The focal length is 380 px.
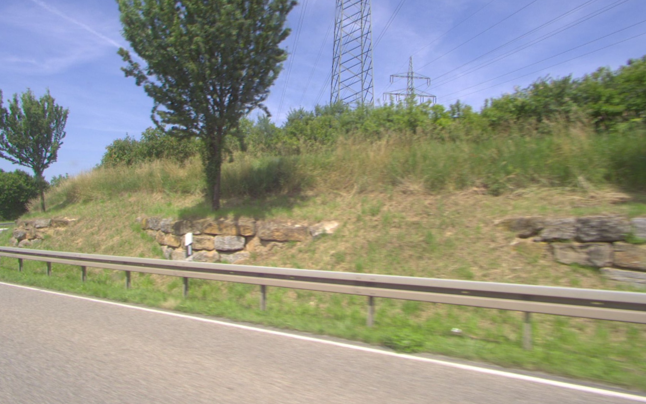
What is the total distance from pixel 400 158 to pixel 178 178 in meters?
8.87

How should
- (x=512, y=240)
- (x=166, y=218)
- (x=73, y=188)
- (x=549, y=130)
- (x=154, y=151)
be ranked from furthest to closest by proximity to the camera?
(x=73, y=188) > (x=154, y=151) > (x=166, y=218) > (x=549, y=130) > (x=512, y=240)

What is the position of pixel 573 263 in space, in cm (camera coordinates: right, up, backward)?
(423, -100, -654)

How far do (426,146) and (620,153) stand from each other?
450 centimetres

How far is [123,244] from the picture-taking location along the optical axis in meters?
12.3

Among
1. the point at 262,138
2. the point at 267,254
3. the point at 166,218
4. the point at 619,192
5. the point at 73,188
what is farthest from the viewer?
the point at 73,188

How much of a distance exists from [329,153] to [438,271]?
706cm

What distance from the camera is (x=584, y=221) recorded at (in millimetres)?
6534

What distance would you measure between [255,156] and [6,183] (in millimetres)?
75596

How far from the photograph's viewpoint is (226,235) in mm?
10059

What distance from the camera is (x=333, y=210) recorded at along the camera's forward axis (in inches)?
412

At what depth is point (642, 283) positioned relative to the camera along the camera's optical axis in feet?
19.2

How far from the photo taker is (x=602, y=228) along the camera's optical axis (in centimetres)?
634

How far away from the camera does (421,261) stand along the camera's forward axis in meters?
7.87

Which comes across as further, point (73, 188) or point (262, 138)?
point (73, 188)

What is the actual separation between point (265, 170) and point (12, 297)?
7.72m

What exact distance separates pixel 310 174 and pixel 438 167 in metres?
3.92

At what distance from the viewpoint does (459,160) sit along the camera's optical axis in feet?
34.2

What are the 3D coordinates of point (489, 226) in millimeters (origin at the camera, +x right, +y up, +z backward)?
(3478, -504, -8087)

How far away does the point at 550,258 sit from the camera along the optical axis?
22.4 feet

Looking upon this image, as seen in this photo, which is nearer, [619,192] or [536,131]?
[619,192]

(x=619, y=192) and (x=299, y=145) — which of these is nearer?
(x=619, y=192)

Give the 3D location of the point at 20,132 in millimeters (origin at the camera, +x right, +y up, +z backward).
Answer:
(-13672, 3026, -16806)
